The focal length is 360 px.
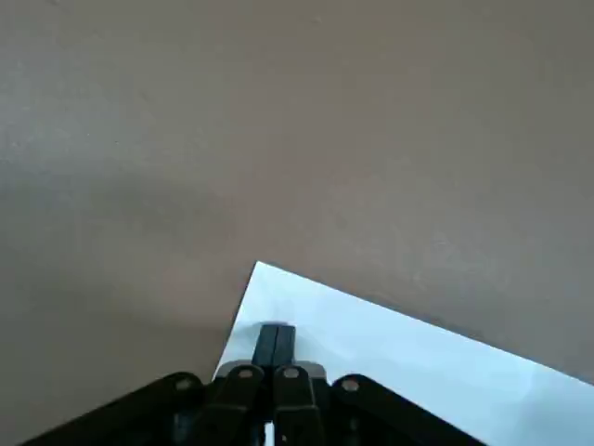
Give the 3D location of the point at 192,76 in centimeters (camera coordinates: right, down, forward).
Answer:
(-4.6, -6.5, 15.4)

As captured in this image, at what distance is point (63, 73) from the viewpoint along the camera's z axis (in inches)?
5.81

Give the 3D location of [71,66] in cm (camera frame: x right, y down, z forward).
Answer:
(-9.4, -6.7, 14.8)

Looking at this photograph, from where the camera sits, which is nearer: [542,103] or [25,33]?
[25,33]

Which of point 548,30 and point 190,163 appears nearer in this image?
point 190,163

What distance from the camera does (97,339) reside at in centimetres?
14.7

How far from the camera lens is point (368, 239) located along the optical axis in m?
0.163

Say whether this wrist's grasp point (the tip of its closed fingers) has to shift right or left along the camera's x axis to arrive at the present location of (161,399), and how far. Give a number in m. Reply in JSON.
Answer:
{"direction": "left", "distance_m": 0.028}

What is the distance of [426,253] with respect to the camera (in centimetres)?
16.6

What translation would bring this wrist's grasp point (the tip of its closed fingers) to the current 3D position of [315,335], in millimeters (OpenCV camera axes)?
(15, -4, 1)

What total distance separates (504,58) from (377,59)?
6.4 cm

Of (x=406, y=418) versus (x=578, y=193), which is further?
(x=578, y=193)

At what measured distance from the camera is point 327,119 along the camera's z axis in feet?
0.530

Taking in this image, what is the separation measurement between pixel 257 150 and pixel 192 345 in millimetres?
88

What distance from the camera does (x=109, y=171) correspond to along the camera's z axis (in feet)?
0.490

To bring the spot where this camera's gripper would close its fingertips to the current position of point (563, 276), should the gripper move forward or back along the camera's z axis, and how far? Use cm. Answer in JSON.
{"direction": "forward", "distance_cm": 1.9}

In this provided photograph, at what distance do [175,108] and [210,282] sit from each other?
2.98 inches

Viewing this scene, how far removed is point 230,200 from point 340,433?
0.098 m

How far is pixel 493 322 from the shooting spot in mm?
170

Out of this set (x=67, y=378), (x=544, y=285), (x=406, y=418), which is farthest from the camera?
(x=544, y=285)

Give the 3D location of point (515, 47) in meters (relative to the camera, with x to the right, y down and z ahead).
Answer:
(0.105, -0.088, 0.173)

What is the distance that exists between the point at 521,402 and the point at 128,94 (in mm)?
226

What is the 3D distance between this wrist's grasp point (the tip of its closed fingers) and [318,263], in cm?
3.9

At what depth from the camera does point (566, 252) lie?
17.5cm

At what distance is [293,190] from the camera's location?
0.522 ft

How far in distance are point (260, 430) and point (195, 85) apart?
0.136 metres

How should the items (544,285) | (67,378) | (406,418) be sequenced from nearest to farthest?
(406,418)
(67,378)
(544,285)
